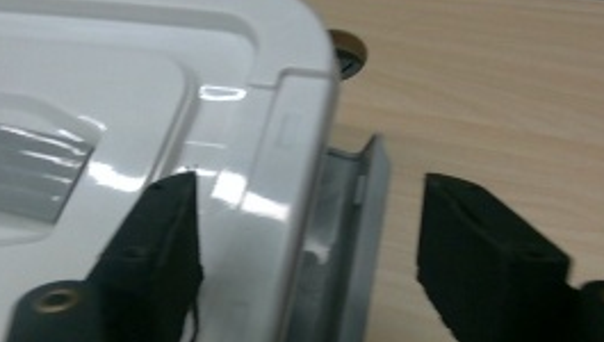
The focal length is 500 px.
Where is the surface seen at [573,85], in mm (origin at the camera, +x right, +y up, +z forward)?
(159, 50, 303)

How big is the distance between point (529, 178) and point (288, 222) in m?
0.183

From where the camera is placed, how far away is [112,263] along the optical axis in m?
0.070

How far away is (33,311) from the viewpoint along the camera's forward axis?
6.1 cm

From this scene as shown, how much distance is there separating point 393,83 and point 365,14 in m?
0.066

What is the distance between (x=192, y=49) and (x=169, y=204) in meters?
0.134

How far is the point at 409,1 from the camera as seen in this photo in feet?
1.161

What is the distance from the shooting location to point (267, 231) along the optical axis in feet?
0.437

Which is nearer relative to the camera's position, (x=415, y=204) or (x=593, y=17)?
(x=415, y=204)

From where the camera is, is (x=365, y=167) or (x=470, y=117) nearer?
(x=365, y=167)

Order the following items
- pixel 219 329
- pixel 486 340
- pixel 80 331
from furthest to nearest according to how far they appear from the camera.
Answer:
pixel 219 329 → pixel 486 340 → pixel 80 331

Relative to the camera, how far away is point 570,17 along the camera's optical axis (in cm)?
33.4

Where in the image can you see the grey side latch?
(345, 281)

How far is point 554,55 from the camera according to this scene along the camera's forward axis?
0.316 m

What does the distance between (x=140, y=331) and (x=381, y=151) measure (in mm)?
221

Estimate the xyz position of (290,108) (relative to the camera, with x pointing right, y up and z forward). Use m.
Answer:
(-0.004, 0.021, 0.169)

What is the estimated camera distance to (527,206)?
0.261 meters

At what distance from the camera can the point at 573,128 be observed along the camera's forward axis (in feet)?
0.937
